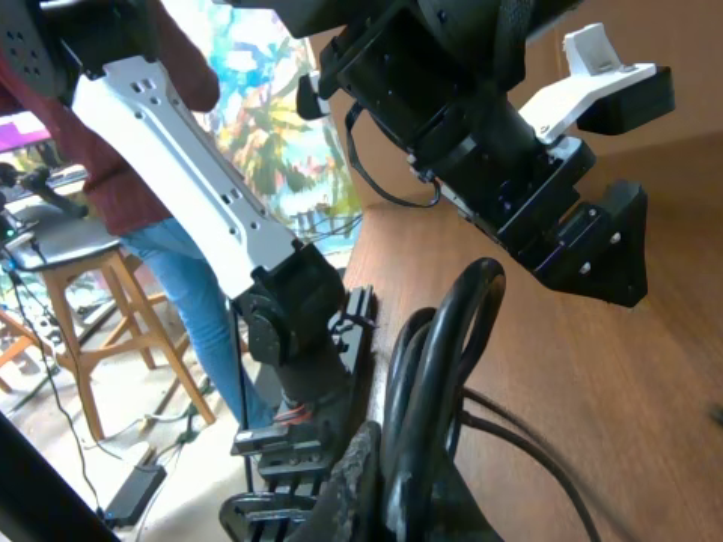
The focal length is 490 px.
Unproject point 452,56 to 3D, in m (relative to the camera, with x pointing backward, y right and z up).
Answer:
(-0.205, 0.039, 0.092)

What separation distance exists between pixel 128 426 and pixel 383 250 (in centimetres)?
162.0

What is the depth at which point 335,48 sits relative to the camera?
241 millimetres

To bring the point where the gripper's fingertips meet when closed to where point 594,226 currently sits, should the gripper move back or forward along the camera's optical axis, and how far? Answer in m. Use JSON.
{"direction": "forward", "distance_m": 0.132}

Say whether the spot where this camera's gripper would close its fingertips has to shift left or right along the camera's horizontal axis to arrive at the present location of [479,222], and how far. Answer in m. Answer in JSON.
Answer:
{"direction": "right", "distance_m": 0.058}

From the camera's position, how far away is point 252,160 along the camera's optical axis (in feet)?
8.75

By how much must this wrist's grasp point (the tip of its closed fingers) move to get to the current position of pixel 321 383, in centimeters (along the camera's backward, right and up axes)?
(-35.5, -4.4, -6.7)

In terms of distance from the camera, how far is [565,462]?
367 mm

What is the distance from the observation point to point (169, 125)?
15.19 inches

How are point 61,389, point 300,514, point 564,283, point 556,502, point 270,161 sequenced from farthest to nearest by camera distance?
point 270,161
point 61,389
point 300,514
point 556,502
point 564,283

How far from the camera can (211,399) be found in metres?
1.97

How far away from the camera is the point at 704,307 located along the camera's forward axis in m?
0.46

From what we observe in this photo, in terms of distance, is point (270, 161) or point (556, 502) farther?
point (270, 161)

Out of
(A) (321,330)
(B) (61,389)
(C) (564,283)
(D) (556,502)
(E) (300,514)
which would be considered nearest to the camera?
(C) (564,283)

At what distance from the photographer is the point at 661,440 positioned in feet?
1.17

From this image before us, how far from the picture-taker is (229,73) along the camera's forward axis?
244.1cm

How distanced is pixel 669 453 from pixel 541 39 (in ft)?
2.24

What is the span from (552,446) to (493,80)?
0.30 m

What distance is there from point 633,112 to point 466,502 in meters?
0.26

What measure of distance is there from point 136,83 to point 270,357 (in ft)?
0.77

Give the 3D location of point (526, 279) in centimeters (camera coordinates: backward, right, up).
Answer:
(-59.6, 20.7, -1.0)

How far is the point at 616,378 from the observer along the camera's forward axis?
420mm

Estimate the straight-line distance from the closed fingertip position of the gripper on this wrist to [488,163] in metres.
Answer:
0.18

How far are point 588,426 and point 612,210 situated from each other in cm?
23.4

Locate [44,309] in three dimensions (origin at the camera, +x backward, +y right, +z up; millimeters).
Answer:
(-2173, -1328, -162)

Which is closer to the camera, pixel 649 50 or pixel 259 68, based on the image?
pixel 649 50

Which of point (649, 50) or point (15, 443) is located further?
point (649, 50)
